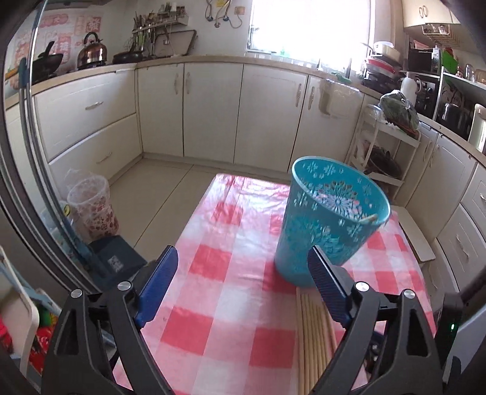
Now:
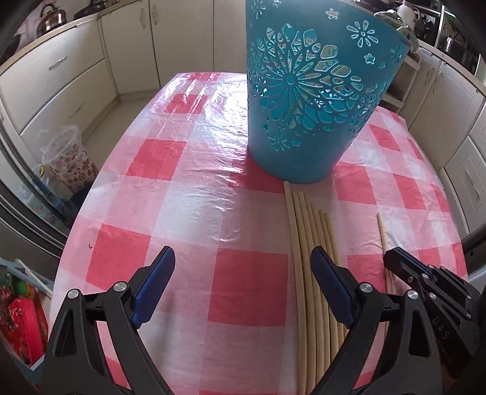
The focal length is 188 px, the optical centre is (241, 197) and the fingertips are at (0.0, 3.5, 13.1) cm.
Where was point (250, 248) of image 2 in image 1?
[274, 327]
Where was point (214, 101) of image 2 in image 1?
[249, 215]
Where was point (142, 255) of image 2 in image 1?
[206, 329]
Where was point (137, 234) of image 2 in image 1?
[202, 316]
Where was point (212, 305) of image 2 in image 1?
[252, 357]
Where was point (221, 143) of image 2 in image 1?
[256, 256]
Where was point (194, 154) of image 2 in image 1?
[238, 264]
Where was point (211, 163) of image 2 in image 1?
[250, 272]
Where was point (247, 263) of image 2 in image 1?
[272, 335]
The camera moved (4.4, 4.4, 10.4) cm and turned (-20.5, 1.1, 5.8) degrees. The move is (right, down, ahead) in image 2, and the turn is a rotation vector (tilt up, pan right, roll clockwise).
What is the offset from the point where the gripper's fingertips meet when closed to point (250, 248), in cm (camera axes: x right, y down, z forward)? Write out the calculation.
In image 1: (274, 327)
Lens distortion: too large to triangulate
Depth by eye: about 13.7 cm
Right of the camera = (x - centre x) * depth / focal length = (250 - 241) * 13.7 / 188 = 0.7 cm
Down from the camera = (y - centre y) * depth / focal length = (248 - 197) * 13.7 / 188 = 3.7 cm
Offset = (right, down, depth) - fingertips = (0.7, 3.7, 13.7) - (0.0, 3.5, 13.1) = (0.7, 0.2, 0.6) cm
Would closing now pinch that exact spot? maybe
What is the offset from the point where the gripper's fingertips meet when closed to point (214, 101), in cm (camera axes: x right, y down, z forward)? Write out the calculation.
In image 1: (249, 215)
Lens distortion: too large to triangulate
Depth by eye: about 24.5 cm
Right of the camera: about -4.0 cm
Down from the camera: about -13.9 cm
Offset = (right, down, depth) - fingertips = (-4.0, -13.9, 24.5) - (0.0, 3.5, 13.1) = (-4.0, -17.4, 11.4) cm
Would closing now pinch that exact spot? no
